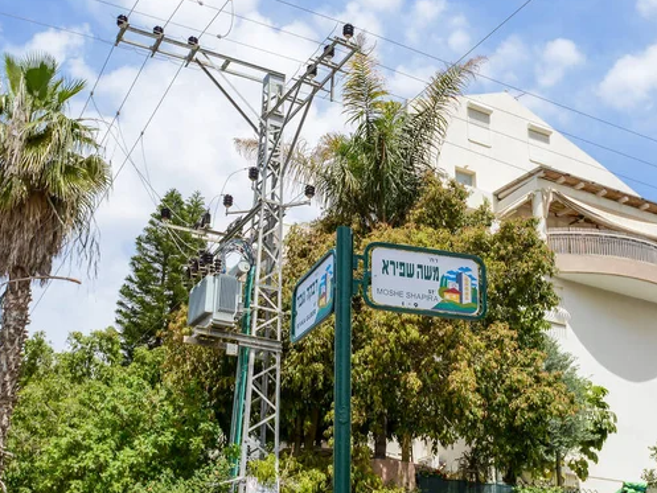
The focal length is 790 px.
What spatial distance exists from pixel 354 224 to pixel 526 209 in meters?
9.11

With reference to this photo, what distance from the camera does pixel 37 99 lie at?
49.0 feet

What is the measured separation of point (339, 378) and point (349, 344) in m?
0.22

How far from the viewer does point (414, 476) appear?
1731 centimetres

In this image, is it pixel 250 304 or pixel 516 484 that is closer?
pixel 250 304

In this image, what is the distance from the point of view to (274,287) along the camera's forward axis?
15.6 meters

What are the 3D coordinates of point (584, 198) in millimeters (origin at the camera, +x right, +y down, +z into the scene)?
(8457, -1569, 26127)

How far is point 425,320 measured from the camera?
15985mm

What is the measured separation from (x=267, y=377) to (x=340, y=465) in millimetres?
11126

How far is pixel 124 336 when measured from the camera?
32614 millimetres

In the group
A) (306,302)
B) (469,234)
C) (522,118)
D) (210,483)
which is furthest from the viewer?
(522,118)

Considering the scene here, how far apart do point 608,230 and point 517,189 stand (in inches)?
128

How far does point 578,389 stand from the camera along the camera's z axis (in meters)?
20.8

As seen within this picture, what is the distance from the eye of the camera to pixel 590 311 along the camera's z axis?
24.6 metres

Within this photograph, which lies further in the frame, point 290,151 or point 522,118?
point 522,118

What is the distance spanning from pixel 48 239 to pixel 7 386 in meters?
2.63

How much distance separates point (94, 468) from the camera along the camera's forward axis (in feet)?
51.9

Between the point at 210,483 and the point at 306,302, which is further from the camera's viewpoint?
the point at 210,483

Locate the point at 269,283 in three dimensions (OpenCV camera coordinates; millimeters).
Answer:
(-1230, 766, 16374)

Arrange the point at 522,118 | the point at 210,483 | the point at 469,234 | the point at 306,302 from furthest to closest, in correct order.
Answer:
the point at 522,118
the point at 469,234
the point at 210,483
the point at 306,302

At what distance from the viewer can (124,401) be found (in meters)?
16.9

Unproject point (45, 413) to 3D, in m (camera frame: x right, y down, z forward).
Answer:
(-6.75, 3.98, 18.90)

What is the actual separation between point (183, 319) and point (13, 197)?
5304 mm
